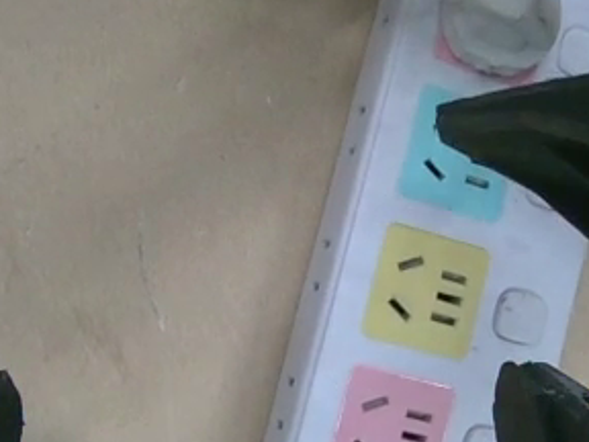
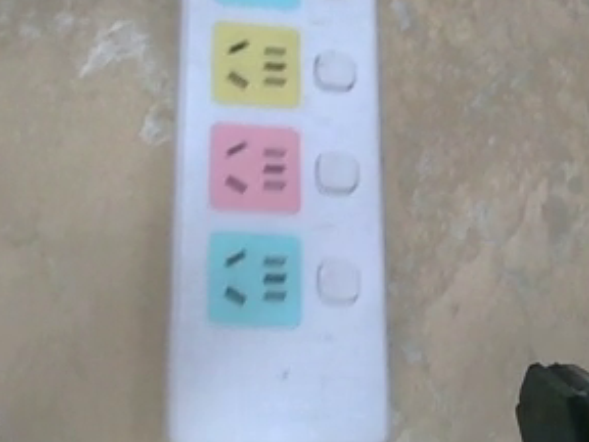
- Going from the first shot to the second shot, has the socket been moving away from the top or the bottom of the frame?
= the bottom
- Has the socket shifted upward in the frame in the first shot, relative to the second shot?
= no
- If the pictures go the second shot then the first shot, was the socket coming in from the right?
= no
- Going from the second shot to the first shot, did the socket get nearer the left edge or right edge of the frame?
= right edge
